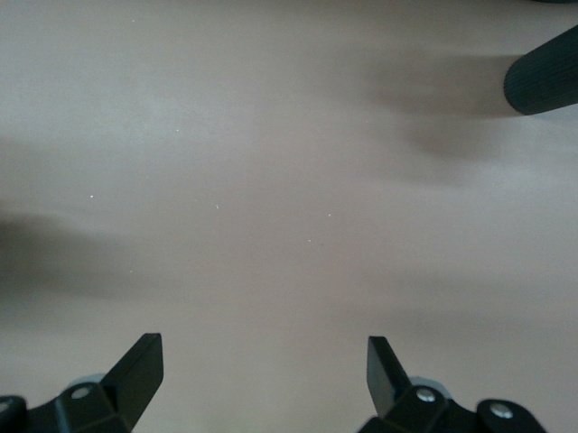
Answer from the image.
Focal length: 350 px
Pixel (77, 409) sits 9.9 centimeters from the camera.
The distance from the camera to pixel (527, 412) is 9.4 centimeters.
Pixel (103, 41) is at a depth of 57.2 centimeters.
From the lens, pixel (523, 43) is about 55.0 centimeters away.
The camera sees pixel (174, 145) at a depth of 58.8 centimeters.
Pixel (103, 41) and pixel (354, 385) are 73.3 centimeters apart.
